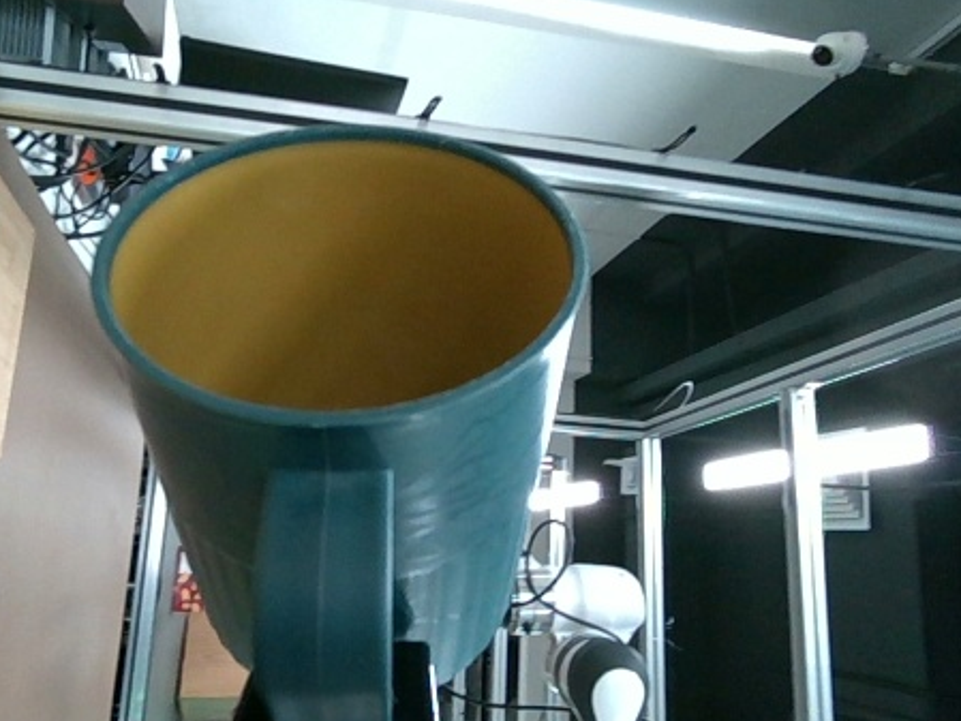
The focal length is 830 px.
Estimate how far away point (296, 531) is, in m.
0.111
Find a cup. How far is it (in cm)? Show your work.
Position in the image: (337, 309)
Opposite edges: (288, 133), (477, 653)
Apparent size = √((477 − 288)² + (653 − 133)²) = 553 px
Real size ≈ 10.9 cm
Depth = focal length × real size ÷ apparent size = 830 × 10.9 ÷ 553 = 16.4 cm
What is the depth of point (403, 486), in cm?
12.2
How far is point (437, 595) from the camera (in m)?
0.146
